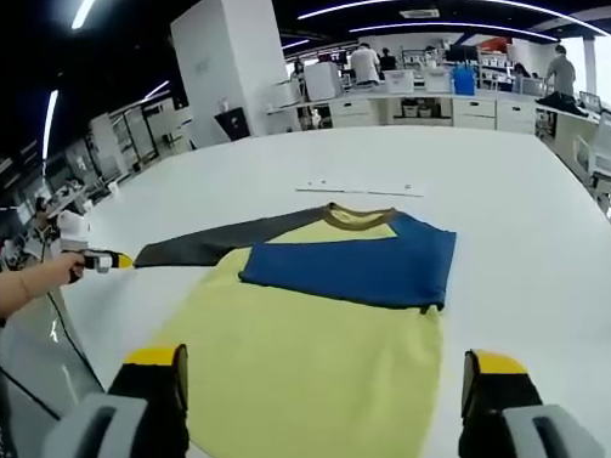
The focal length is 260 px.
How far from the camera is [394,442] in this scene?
5.93 inches

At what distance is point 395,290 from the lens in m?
0.291

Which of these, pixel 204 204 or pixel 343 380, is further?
pixel 204 204

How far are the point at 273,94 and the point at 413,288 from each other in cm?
273.9

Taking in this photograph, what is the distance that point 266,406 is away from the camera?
0.208 meters

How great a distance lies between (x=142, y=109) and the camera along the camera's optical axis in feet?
14.533

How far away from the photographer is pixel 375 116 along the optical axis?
2.273 meters

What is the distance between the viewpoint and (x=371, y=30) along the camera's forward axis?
4.926 metres

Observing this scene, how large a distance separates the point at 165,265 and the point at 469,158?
0.783m

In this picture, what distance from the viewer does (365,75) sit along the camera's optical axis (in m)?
3.659

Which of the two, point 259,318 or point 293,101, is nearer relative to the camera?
point 259,318

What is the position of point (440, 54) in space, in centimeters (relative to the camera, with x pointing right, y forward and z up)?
(316.8, 448.7, 426.0)

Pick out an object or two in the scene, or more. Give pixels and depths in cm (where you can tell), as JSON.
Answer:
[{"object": "broad white table", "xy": [550, 237]}, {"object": "long-sleeved garment", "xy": [321, 371], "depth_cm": 23.1}]

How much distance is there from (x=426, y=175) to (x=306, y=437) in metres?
0.555

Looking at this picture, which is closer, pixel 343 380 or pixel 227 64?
pixel 343 380

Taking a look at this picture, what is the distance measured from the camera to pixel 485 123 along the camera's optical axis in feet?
5.442

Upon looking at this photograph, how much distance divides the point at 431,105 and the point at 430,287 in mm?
4806

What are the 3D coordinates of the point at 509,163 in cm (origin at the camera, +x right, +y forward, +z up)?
(54.5, 51.3, 18.0)
